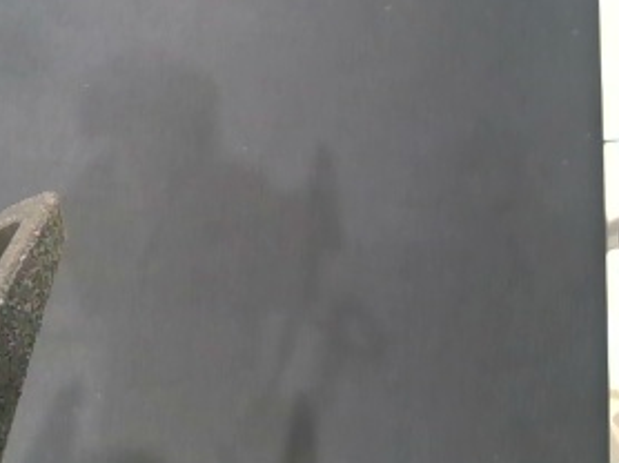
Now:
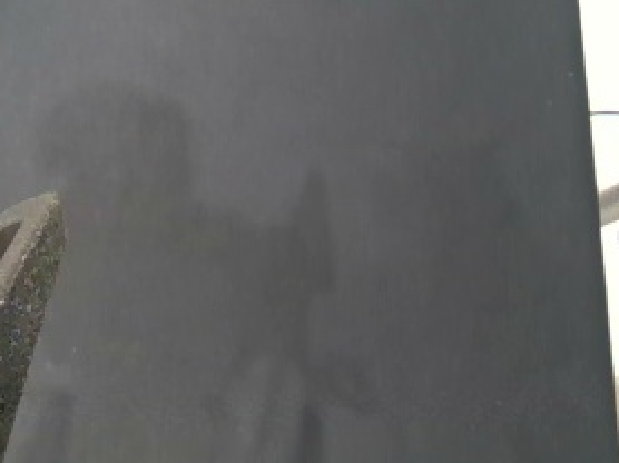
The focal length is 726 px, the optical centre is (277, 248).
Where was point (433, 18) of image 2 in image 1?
[456, 78]
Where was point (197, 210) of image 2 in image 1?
[219, 264]
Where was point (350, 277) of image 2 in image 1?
[362, 332]
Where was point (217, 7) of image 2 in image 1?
[247, 66]
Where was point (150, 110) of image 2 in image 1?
[179, 166]
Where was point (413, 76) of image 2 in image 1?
[433, 136]
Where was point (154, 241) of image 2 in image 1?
[178, 294]
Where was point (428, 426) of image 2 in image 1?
out of view
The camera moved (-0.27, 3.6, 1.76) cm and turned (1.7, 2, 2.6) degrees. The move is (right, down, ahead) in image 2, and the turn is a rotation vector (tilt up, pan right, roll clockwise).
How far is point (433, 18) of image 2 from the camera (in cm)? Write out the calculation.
Match in image 1: (456, 78)
Lens distortion: small
Corrected for the turn = (456, 78) rotated by (-1.7, -2, -2.6) degrees = (421, 95)
Disparity in y = 95 - 18 = 77 px
Pixels from centre = 95 - 248 = -153 px
Depth = (focal length · move down - pixels from centre · move ahead) / disparity = (726 · 3.6 - (-153) · 1.76) / 77 = (2613.6 - (-269.28)) / 77 = 2882.88 / 77 = 37.4 cm
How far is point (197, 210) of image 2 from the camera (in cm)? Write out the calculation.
Match in image 1: (219, 264)
Lens distortion: small
Corrected for the turn = (219, 264) rotated by (-1.7, -2, -2.6) degrees = (195, 289)
Disparity in y = 289 - 210 = 79 px
Pixels from centre = 289 - 248 = 41 px
Depth = (focal length · move down - pixels from centre · move ahead) / disparity = (726 · 3.6 - 41 · 1.76) / 79 = (2613.6 - 72.16) / 79 = 2541.44 / 79 = 32.2 cm
